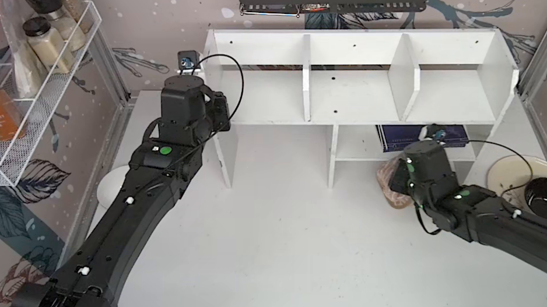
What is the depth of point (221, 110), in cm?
73.6
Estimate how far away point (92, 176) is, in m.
1.107
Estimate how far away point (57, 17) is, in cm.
82.2
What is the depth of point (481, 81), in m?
0.901
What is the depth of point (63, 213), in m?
0.993
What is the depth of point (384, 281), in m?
0.884
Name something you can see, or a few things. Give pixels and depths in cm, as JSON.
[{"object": "clear plastic bag", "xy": [11, 9], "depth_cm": 73.0}]
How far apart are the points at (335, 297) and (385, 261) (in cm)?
13.1
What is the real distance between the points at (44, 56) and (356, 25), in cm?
73.7
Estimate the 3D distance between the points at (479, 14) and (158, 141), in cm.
90.2
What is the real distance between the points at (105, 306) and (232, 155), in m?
0.695
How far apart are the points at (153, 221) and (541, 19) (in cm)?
109.8
